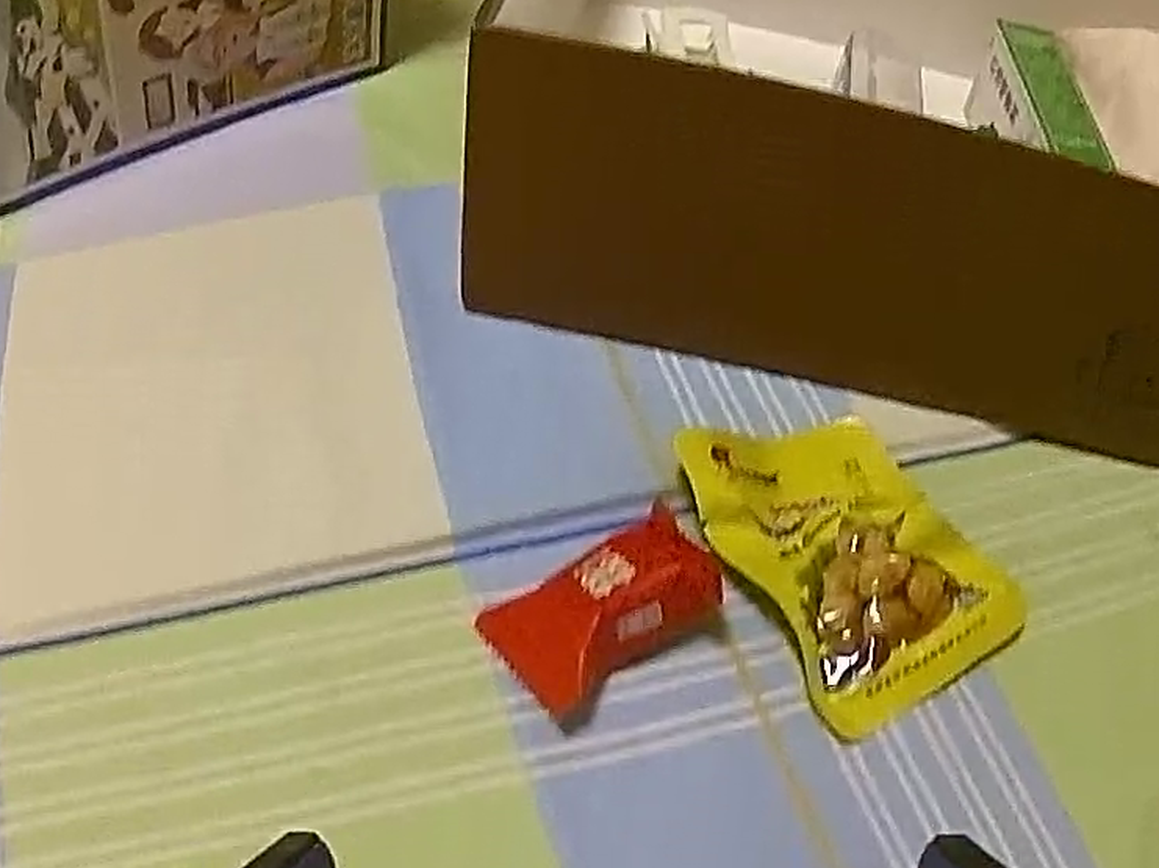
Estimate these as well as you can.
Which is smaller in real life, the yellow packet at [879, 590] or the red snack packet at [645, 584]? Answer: red snack packet
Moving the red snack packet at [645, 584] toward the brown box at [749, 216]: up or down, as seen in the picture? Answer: up
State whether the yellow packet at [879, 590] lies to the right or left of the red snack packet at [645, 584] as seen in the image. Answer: right
